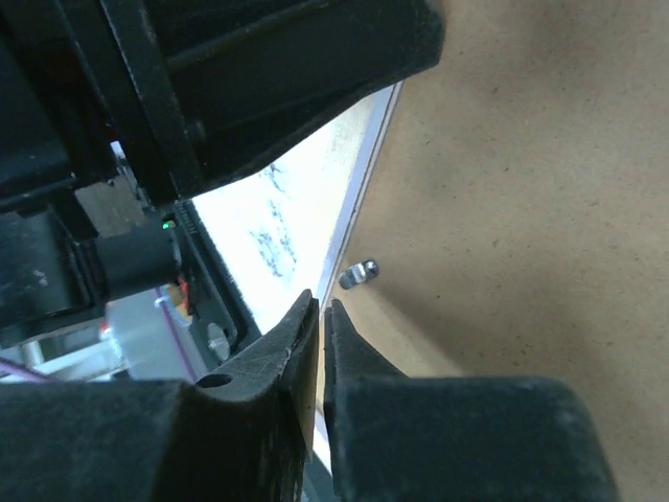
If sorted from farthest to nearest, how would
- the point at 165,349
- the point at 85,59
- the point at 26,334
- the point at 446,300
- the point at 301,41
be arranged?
1. the point at 165,349
2. the point at 26,334
3. the point at 446,300
4. the point at 301,41
5. the point at 85,59

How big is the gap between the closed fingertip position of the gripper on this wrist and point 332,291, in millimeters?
47

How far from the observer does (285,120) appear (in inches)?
3.44

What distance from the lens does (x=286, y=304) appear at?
0.771ft

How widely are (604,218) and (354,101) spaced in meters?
0.065

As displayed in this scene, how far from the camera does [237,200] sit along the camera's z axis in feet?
0.803

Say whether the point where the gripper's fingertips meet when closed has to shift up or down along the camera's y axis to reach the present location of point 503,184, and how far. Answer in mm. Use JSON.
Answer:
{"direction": "up", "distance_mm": 38}

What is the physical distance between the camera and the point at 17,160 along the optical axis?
5.2 centimetres

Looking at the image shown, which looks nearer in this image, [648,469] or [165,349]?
[648,469]

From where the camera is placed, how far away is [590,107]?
91 millimetres

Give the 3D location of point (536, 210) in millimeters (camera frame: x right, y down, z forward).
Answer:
(52, -11, 107)

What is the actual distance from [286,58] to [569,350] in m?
0.103

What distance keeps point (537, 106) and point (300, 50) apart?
5.8 cm

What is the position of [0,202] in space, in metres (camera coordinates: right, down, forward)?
(-0.043, -0.007, 0.052)

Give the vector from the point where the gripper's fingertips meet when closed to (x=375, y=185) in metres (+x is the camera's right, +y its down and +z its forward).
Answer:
(0.020, -0.045, 0.004)

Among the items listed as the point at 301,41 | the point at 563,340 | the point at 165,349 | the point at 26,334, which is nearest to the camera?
the point at 301,41

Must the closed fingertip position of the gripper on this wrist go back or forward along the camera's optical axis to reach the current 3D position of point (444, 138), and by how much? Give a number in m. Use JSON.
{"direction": "back", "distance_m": 0.028}

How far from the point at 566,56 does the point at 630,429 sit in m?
0.092

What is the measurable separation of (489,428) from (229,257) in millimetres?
259

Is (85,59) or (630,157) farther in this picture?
(630,157)

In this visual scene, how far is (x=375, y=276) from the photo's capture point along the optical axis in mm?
162

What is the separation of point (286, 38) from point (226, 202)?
18.6cm

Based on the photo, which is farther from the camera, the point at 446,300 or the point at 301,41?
the point at 446,300

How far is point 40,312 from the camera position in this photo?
0.233 metres

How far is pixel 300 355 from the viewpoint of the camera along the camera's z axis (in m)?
0.101

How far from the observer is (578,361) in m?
0.109

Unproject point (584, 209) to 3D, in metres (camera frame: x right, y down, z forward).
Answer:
(0.060, -0.011, 0.098)
